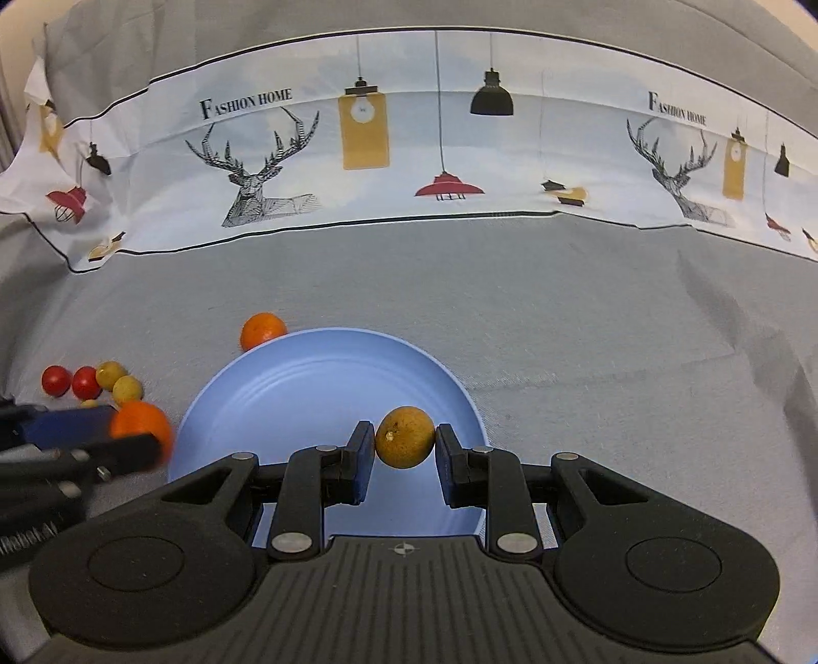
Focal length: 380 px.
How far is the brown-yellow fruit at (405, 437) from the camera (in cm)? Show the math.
Actual size ≈ 2.3 cm
Edge pixels: (405, 406), (405, 469)
Apparent size = 469 - 406 = 63 px
Depth = focal length × actual size / apparent size = 380 × 2.3 / 63 = 13.9 cm
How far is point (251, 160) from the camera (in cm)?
45.6
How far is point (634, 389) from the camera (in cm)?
25.3
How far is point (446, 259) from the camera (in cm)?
34.7
